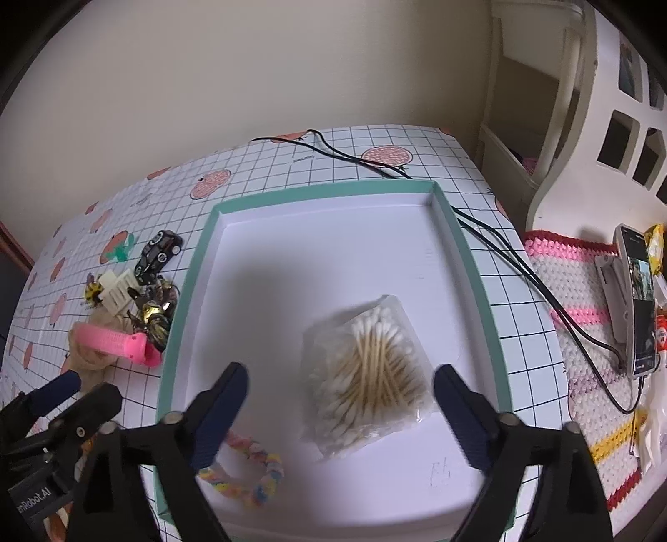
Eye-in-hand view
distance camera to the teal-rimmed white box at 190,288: 19.4 centimeters
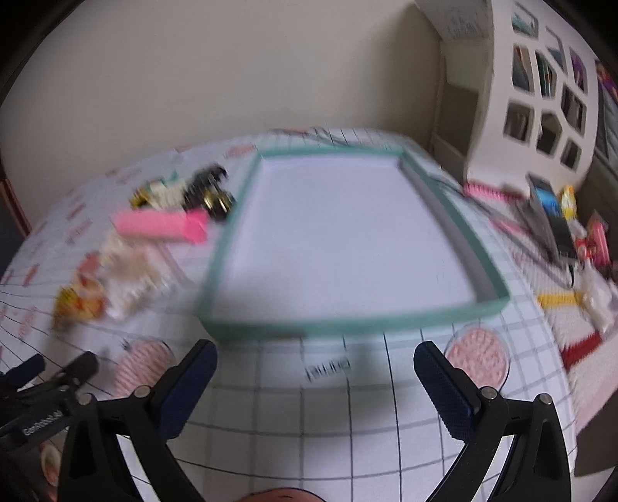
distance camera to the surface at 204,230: 22.9 centimeters
